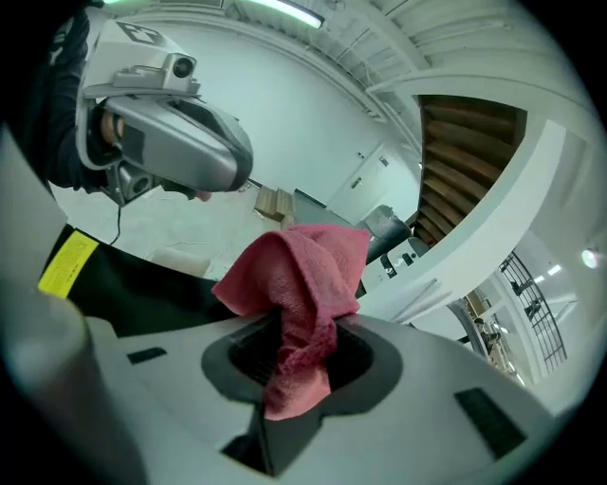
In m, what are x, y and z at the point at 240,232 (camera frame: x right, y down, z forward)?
(-0.832, -0.102, 1.899)

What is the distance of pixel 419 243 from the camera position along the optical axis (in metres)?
1.334

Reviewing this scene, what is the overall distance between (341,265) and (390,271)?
5.596ft

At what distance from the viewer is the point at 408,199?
354.6 centimetres

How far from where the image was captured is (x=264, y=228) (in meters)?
2.211

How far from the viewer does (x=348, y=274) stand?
0.107m

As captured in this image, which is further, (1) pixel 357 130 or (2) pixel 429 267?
(1) pixel 357 130

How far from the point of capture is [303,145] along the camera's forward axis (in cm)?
256.1

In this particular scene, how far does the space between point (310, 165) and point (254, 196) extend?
1358mm

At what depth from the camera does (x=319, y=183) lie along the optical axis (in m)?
3.153

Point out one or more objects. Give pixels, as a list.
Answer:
- cloth [304,276]

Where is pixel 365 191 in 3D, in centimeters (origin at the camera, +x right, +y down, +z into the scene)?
(167.2, -123.8, 339.9)

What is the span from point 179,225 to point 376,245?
103.06 inches

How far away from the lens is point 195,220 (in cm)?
159.5

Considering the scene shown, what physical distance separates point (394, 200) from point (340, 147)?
222.3cm

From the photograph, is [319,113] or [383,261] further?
[319,113]

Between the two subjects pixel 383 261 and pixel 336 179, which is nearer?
pixel 383 261

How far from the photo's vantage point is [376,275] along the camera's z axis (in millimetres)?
1587
